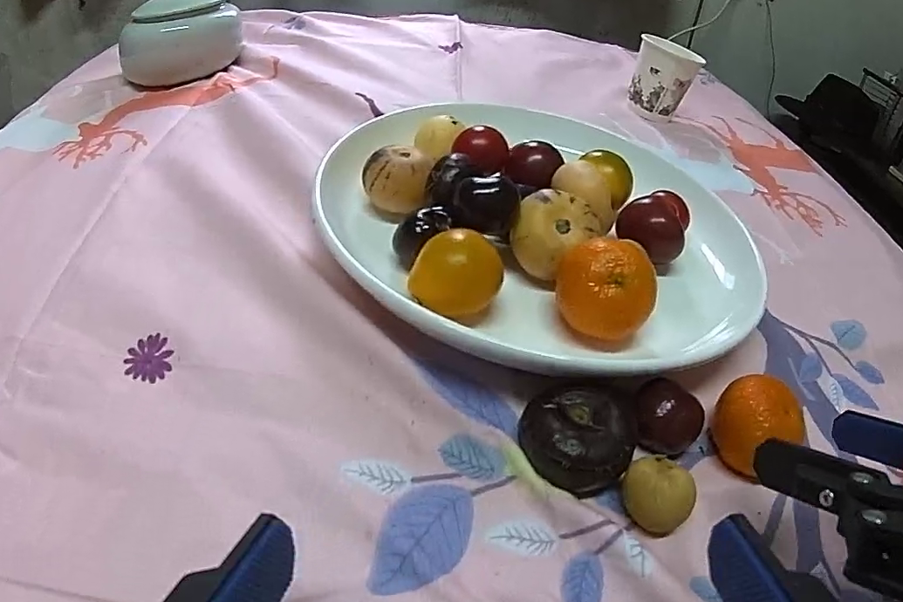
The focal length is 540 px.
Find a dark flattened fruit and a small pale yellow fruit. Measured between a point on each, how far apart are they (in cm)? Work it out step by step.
Dark flattened fruit: at (577, 438), depth: about 19.1 cm
Small pale yellow fruit: at (660, 495), depth: about 17.9 cm
Offset across the image: about 3.4 cm
Depth offset = 19.1 - 17.9 = 1.2 cm
Total distance = sqrt(offset across the image^2 + depth offset^2) = sqrt(3.4^2 + 1.2^2) = 3.6 cm
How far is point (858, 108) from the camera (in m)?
0.99
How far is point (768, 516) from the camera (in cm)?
20.5
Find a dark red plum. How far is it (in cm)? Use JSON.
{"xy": [668, 414], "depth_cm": 21.0}
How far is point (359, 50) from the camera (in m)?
0.49
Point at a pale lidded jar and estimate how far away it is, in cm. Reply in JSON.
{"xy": [180, 36], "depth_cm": 37.1}
